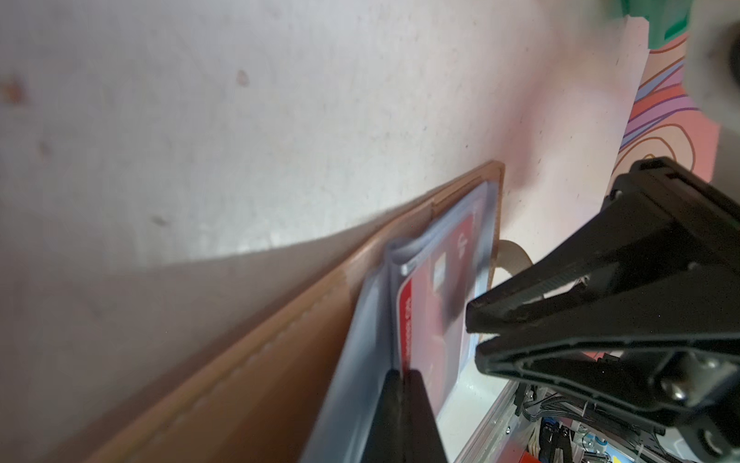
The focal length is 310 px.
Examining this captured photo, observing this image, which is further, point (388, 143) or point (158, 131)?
point (388, 143)

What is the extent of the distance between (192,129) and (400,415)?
0.233 feet

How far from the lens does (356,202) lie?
0.078 metres

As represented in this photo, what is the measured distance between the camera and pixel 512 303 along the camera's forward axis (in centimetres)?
11.6

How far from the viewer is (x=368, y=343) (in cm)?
8.9

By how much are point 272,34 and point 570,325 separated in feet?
0.365

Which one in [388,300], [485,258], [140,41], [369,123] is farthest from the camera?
[485,258]

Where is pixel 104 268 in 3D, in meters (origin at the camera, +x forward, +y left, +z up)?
(0.049, 0.037, -0.005)

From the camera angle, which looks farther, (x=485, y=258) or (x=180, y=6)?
(x=485, y=258)

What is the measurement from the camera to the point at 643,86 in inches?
21.04

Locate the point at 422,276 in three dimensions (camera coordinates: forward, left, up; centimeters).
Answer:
(9.6, -1.7, -1.3)

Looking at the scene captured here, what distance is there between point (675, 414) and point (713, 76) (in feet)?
0.365

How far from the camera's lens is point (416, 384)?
87mm

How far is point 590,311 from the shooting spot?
0.096 m

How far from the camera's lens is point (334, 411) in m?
0.085

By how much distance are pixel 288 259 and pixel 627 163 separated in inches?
29.47

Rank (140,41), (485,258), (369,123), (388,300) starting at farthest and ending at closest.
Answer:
1. (485,258)
2. (388,300)
3. (369,123)
4. (140,41)

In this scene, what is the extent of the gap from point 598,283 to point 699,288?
3.9cm

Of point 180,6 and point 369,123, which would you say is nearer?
point 180,6

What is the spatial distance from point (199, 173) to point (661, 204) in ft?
0.476

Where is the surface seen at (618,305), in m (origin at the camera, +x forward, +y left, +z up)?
(0.093, -0.080, -0.022)

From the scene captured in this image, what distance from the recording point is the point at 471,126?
10.8cm

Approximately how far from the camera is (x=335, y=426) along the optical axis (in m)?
0.087
